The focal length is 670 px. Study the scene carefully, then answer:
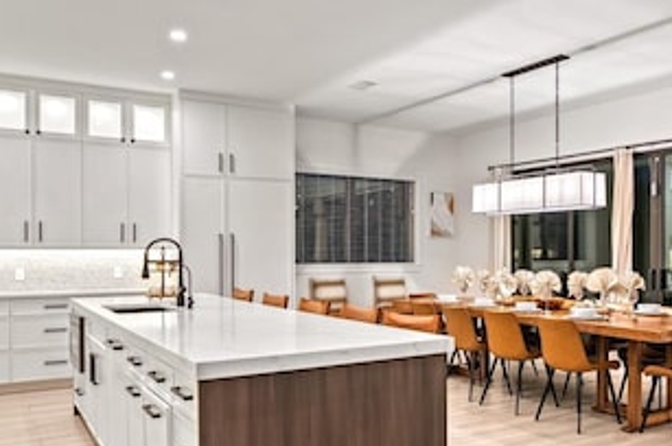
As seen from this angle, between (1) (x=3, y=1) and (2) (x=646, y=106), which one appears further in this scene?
(2) (x=646, y=106)

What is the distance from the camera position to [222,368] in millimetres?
2200

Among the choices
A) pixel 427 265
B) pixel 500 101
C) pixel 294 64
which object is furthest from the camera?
pixel 427 265

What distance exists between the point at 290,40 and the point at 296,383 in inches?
144

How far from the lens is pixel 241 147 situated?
744 centimetres

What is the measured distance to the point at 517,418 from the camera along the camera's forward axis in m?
4.80

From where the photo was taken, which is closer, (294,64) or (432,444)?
(432,444)

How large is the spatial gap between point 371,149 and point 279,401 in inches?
268

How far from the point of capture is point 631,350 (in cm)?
447

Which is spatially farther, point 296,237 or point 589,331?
point 296,237

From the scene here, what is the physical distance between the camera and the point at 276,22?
5.00 m

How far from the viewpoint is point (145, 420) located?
2891 millimetres

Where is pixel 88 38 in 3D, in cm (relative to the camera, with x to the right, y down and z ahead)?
(-186, -141, 548)

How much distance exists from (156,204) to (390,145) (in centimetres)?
327

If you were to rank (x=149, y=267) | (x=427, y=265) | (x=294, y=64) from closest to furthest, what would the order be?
1. (x=149, y=267)
2. (x=294, y=64)
3. (x=427, y=265)

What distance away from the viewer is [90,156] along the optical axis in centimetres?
698

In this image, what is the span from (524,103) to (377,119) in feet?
6.15

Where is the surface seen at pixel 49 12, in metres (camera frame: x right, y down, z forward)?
(-1.92, -1.43, 4.92)

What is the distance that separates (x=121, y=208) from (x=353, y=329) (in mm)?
4671

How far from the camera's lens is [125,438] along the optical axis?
331cm

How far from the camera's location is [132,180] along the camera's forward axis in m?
7.13

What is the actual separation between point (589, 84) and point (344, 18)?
2886 mm

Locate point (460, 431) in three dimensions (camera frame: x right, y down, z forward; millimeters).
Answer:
(875, 1454, 4492)
